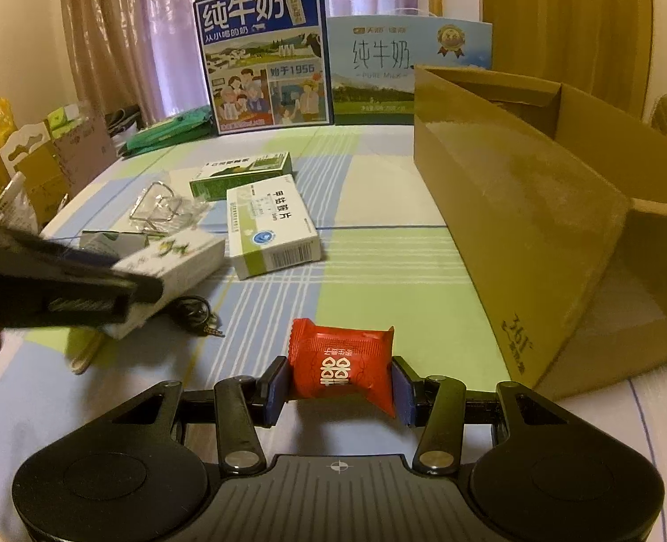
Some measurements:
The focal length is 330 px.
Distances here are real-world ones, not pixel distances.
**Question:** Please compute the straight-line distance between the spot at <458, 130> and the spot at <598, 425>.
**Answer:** 8.8 in

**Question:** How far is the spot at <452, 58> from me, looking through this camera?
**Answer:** 17.2 in

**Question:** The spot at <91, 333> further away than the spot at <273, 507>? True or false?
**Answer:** true

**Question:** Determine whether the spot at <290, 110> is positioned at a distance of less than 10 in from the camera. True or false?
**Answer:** false

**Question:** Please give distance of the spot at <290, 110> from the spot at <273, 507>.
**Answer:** 23.4 in

